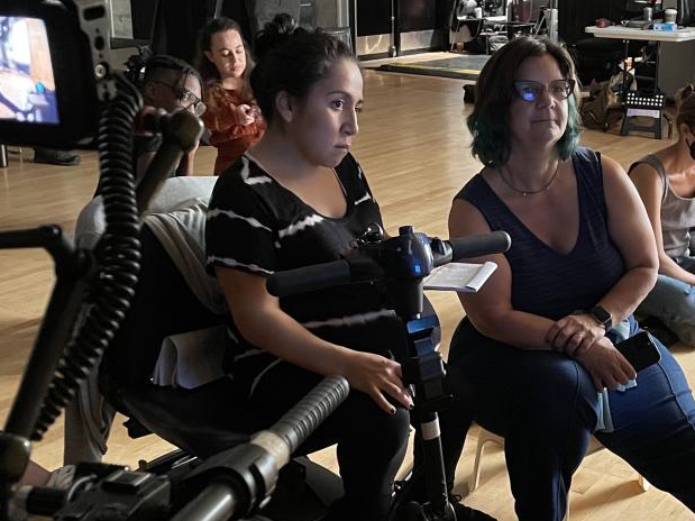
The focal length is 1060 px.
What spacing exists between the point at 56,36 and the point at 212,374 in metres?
1.22

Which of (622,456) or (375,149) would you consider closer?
(622,456)

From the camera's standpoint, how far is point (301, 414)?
39.9 inches

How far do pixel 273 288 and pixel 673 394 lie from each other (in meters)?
1.18

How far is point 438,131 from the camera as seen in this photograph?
23.5ft

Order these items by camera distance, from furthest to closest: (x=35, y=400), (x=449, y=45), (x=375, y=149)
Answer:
(x=449, y=45), (x=375, y=149), (x=35, y=400)

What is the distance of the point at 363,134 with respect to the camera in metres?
7.14

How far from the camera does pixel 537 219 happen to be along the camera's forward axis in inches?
88.1

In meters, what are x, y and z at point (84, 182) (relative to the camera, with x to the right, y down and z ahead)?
(-1.37, -0.41, 5.79)

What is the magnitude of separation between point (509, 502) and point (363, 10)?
28.7 ft

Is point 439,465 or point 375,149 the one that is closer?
point 439,465

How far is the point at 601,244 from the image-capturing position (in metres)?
2.21

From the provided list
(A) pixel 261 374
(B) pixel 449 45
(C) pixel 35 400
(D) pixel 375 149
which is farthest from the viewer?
(B) pixel 449 45

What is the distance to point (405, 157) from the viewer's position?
6.34m

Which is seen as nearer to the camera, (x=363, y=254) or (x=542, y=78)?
(x=363, y=254)

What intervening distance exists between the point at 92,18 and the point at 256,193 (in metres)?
1.08

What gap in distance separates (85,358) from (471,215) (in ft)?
4.93

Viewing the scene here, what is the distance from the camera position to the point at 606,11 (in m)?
8.46

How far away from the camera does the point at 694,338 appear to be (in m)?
3.39

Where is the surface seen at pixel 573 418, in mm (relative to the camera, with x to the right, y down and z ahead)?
(440, 309, 2030)

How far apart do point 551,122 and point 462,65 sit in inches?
332

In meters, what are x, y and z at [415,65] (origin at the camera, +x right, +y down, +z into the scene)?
(0.69, -1.93, 10.51)

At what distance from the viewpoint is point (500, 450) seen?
2.70 metres
